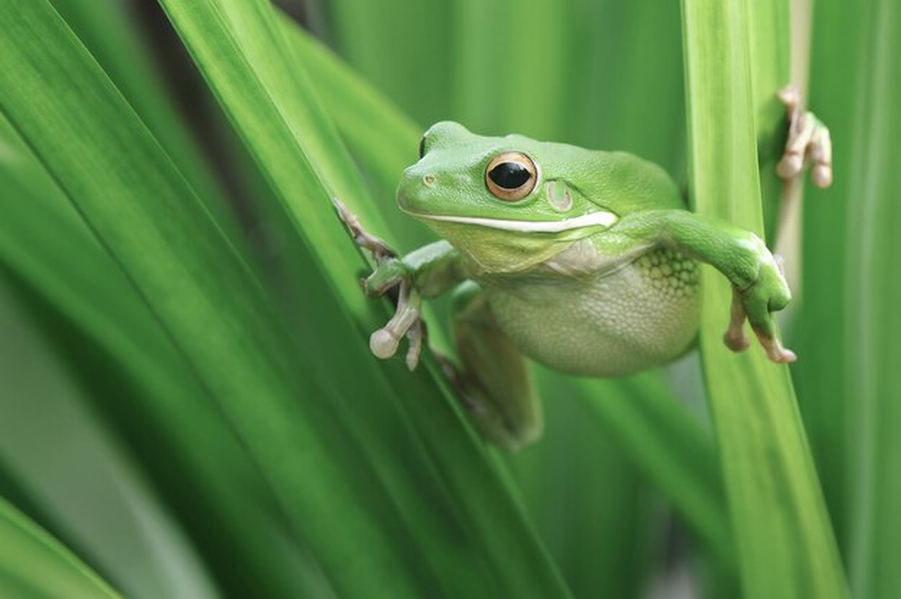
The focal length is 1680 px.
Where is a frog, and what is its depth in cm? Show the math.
Pixel: (569, 267)
Edges: (366, 288), (828, 180)
Apparent size = √((828 − 366)² + (288 − 180)²) = 474 px
Real size ≈ 5.3 cm
Depth = focal length × real size ÷ apparent size = 1680 × 5.3 ÷ 474 = 18.8 cm
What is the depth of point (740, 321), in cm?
17.8
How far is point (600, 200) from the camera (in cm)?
18.8
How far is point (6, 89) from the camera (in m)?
0.156
